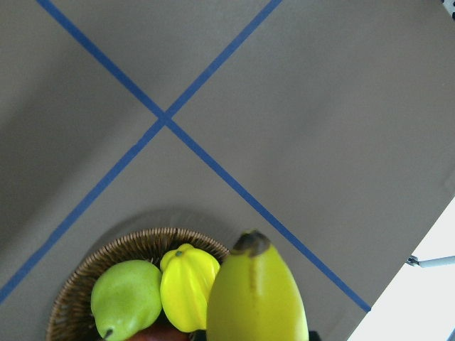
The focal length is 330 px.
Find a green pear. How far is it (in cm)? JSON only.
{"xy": [125, 302], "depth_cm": 31.7}
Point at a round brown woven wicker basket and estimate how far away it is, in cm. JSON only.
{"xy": [72, 321], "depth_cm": 35.3}
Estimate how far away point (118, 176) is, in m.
0.376
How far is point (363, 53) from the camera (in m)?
0.447
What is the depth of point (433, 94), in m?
0.483
